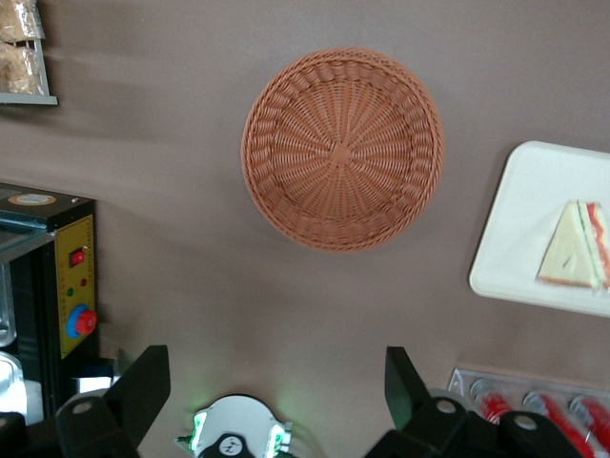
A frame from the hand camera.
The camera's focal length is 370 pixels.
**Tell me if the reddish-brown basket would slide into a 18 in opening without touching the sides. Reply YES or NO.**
YES.

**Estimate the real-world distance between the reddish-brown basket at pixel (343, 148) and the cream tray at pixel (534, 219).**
Approx. 13.3 in.

